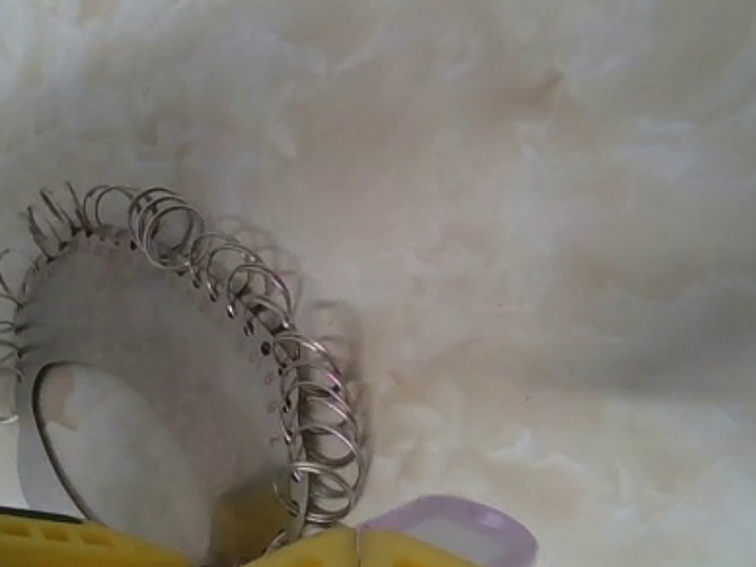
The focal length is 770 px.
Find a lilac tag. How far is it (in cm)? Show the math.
Pixel: (462, 527)
Edge pixels: (398, 507), (535, 554)
Apparent span = sqrt((535 - 398)^2 + (554 - 507)^2) = 145 px
True span ≈ 3.7 cm
Distance = focal length * true span / apparent span = 770 * 3.7 / 145 = 19.6 cm
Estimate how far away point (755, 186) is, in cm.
16.0
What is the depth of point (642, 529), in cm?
16.3
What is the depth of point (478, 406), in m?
0.190
